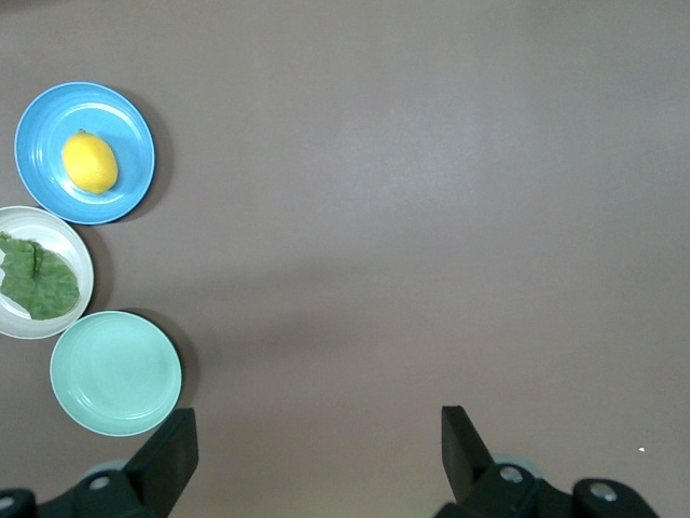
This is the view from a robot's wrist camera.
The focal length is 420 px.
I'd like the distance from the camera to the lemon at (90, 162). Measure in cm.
55.6 cm or so.

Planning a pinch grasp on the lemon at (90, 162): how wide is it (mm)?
I'd estimate 66 mm.

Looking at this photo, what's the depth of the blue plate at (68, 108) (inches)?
About 23.4 in from the camera.

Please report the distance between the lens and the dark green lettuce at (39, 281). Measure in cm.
I'd estimate 62.2 cm.

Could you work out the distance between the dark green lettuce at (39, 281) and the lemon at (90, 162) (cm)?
It's about 21.2 cm.

